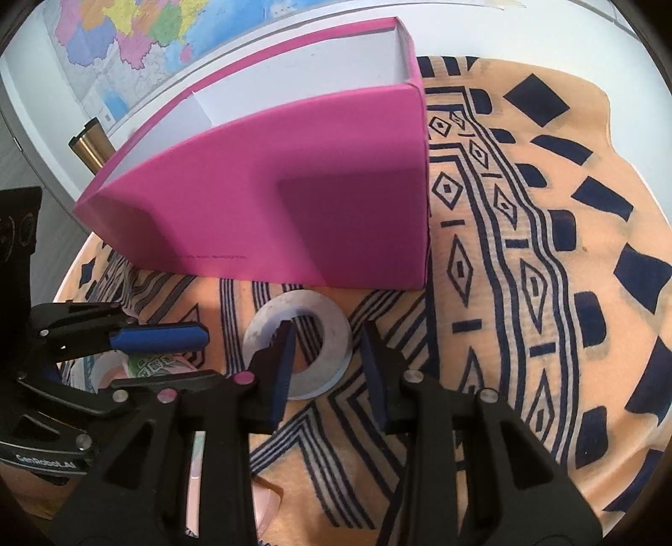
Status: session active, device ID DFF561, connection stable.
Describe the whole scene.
An open pink box with a pale inside stands on an orange cloth with dark geometric patterns. A white ring lies in front of it, near the black jaws of a gripper, and another black gripper arm reaches in from the left. Part of a colourful map shows at the top left.
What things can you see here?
Pink box, white ring, patterned cloth, map, robot grippers
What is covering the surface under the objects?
An orange cloth with dark patterns
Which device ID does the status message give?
DFF561
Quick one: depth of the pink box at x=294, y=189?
About 8.7 centimeters
